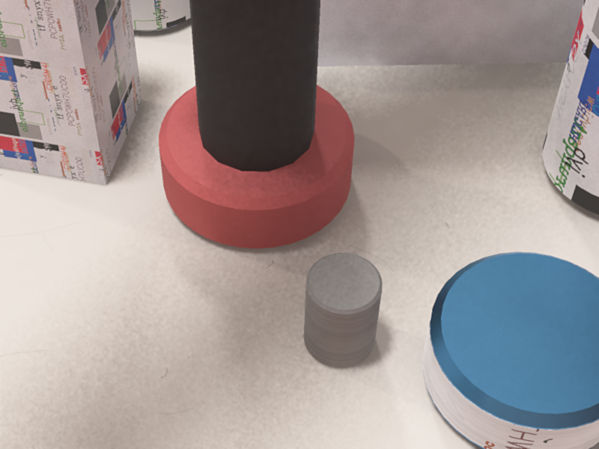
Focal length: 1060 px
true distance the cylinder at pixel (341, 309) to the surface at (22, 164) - 19 centimeters
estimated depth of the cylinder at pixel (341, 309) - 42 centimeters
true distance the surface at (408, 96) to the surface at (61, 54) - 19 centimeters
